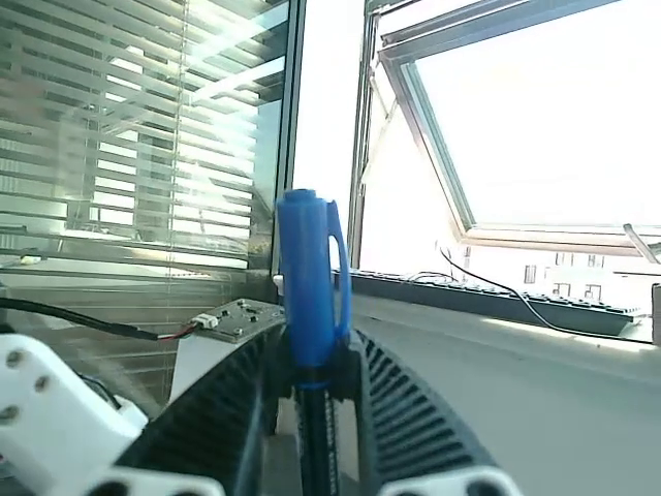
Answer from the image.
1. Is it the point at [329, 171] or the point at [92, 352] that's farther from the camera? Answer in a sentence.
In this photo, of the point at [329, 171] and the point at [92, 352], the more distant one is the point at [329, 171].
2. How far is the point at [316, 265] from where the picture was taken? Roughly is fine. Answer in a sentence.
As far as I can tell, the point at [316, 265] is 12 centimeters from the camera.
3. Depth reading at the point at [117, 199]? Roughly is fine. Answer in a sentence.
The point at [117, 199] is at a depth of 66 centimeters.
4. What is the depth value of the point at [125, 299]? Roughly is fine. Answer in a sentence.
The distance between the lens and the point at [125, 299] is 67 centimeters.
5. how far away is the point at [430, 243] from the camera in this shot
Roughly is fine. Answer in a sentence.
Measured from the camera, the point at [430, 243] is 109 centimeters away.
